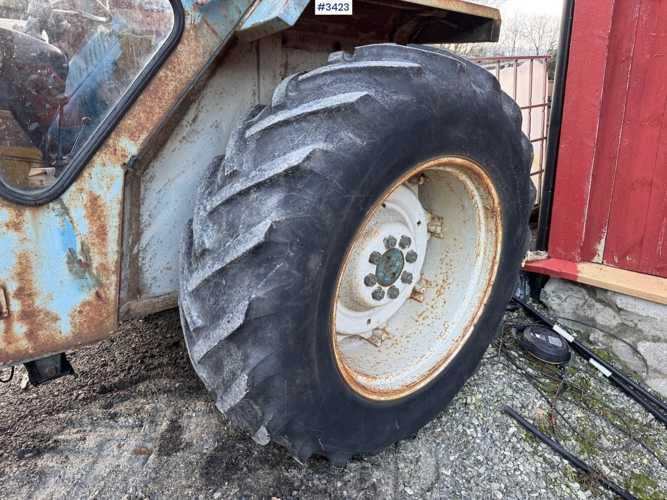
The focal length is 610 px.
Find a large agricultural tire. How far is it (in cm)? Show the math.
Position in the image: (329, 234)
Opposite edges: (262, 440), (449, 54)
Size in pixels = sqrt((449 - 262)^2 + (440 - 54)^2) = 429 px
True size: about 126.3 cm
Depth = focal length * true size / size in pixels = 610 * 126.3 / 429 = 179.6 cm
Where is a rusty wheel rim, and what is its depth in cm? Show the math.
Position in the image: (436, 287)
Opposite edges: (364, 397), (468, 161)
Size in pixels = sqrt((468 - 364)^2 + (397 - 161)^2) = 258 px
True size: about 95.5 cm
Depth = focal length * true size / size in pixels = 610 * 95.5 / 258 = 225.8 cm
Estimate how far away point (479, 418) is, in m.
2.38
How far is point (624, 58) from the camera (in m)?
2.70
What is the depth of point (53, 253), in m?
1.63
